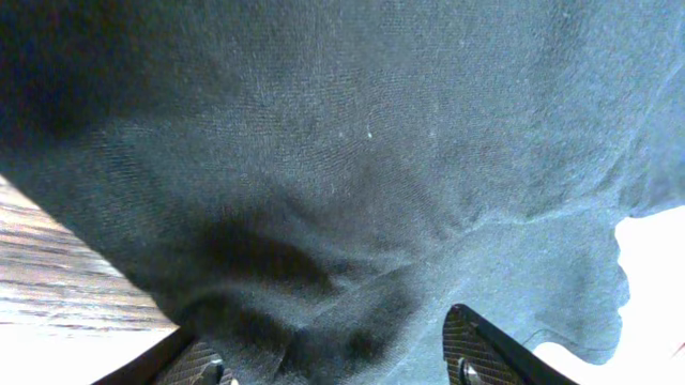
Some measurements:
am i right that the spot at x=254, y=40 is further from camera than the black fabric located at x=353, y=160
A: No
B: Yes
A

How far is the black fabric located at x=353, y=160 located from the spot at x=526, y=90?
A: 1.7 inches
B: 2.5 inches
B

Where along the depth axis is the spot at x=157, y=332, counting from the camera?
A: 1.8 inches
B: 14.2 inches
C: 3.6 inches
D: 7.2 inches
C

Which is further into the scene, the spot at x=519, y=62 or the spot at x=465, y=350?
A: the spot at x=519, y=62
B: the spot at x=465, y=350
A

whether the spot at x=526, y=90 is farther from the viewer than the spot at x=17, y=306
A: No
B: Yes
B

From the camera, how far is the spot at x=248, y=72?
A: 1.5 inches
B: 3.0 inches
B

